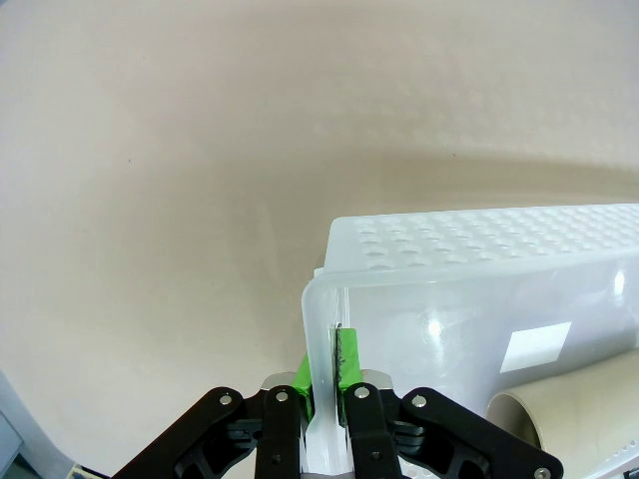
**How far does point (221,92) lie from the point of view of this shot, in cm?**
17.3 cm or so.

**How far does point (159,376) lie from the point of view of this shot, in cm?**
26.8 cm or so.

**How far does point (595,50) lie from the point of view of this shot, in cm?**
13.7 cm or so.

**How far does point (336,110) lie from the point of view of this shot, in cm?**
17.2 cm or so.

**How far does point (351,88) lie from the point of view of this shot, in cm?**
16.7 cm or so.

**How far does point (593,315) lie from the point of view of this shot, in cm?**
19.6 cm or so.

